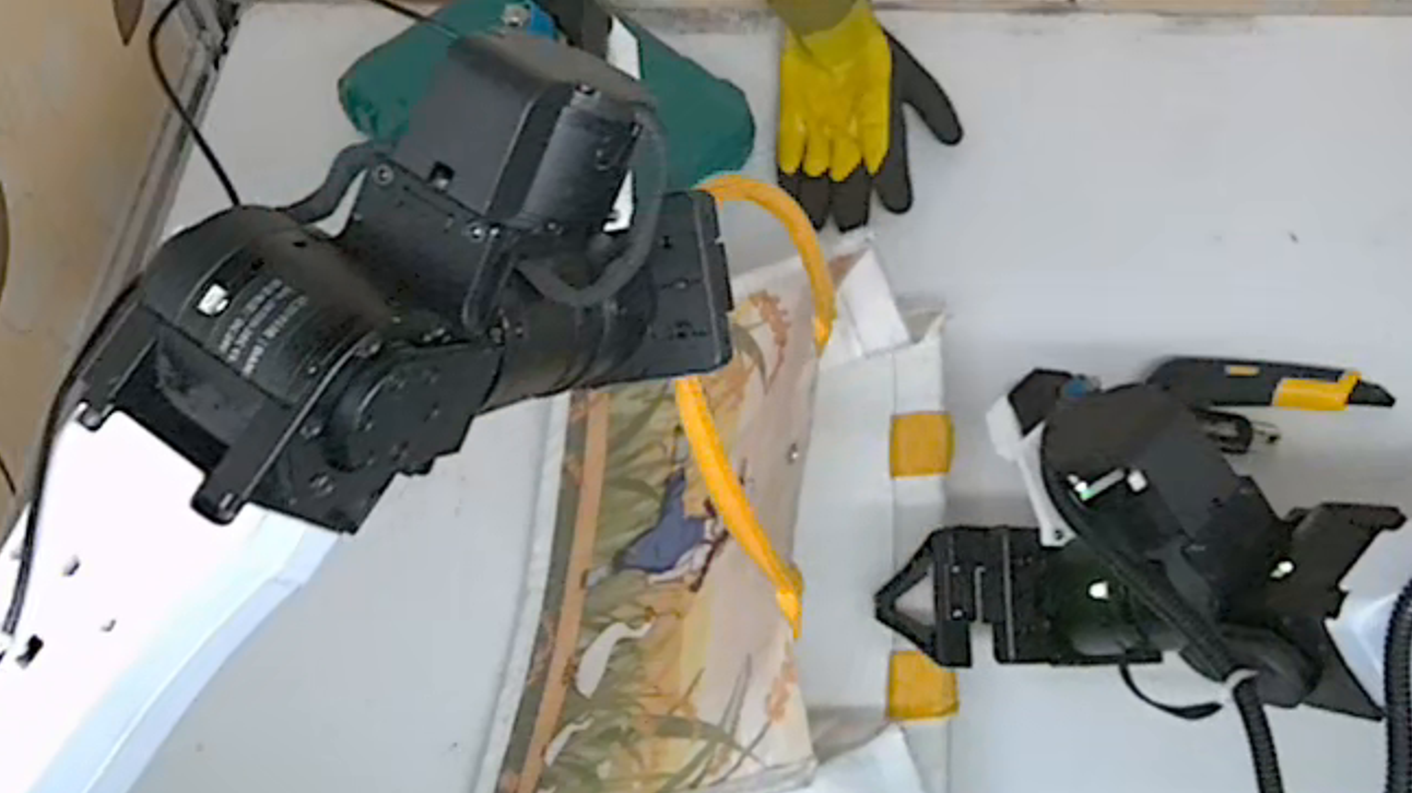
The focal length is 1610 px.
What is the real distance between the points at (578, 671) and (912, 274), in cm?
35.0
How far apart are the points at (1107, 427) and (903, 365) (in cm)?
24.8
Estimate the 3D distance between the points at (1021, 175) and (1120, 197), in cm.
7.5
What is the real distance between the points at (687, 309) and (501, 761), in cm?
40.6
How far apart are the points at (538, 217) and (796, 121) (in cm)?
66.7
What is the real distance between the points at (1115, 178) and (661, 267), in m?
0.61
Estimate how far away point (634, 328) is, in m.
0.56
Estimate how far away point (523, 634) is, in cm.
90.9
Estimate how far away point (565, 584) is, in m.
0.92
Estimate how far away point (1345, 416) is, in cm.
99.5
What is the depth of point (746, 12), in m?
1.23
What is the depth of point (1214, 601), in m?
0.69
